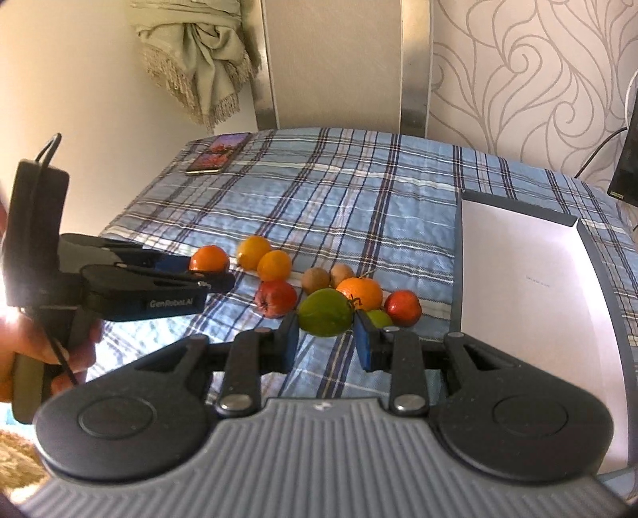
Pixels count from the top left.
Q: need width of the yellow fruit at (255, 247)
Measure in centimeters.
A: 4 cm
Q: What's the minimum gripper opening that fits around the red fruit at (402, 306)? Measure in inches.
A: 1 in
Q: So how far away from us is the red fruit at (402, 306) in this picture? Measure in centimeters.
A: 22 cm
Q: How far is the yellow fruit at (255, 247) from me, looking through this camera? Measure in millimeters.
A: 284 mm
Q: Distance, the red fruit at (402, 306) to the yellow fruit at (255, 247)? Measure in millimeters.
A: 149 mm
